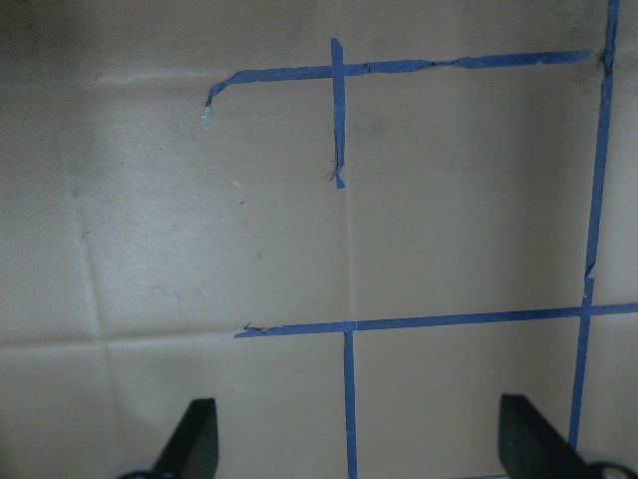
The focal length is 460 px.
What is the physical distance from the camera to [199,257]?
44.2 centimetres

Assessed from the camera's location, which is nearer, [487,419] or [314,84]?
[314,84]

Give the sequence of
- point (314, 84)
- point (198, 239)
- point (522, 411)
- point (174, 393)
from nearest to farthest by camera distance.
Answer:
point (522, 411) < point (314, 84) < point (198, 239) < point (174, 393)

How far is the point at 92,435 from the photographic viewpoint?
48.8cm

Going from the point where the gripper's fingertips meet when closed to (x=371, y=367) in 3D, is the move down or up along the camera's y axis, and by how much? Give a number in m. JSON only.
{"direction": "down", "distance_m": 0.074}

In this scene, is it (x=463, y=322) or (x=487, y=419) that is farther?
(x=487, y=419)

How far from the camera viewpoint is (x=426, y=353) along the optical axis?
1.550ft

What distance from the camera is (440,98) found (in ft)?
1.34

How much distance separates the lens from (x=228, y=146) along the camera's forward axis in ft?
1.37

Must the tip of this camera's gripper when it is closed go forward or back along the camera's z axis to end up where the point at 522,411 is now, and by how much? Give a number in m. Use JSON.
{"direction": "back", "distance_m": 0.029}

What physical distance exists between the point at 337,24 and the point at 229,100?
11.2cm

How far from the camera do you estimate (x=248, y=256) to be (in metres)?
0.44

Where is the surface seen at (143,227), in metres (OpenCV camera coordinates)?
(-0.166, -0.012, 0.433)

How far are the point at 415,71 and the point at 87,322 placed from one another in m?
0.39

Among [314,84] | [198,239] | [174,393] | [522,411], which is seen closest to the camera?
[522,411]

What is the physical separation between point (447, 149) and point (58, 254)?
376 mm

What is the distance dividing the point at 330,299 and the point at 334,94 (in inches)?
7.59

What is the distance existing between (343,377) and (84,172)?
31.8 centimetres

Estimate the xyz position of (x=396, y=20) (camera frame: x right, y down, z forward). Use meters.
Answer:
(0.064, -0.186, 0.393)

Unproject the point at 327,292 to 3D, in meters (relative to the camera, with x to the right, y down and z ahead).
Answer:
(0.006, 0.052, 0.453)

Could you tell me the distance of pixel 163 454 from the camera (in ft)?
0.37

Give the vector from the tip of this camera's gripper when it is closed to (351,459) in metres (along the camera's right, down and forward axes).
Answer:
(0.021, 0.181, 0.343)

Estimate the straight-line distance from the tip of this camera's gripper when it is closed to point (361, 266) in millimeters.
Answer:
290

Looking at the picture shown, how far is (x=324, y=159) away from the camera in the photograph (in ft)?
1.38

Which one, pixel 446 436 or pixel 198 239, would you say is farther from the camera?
pixel 446 436

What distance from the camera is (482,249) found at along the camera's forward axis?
44.5 centimetres

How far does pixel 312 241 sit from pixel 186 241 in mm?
119
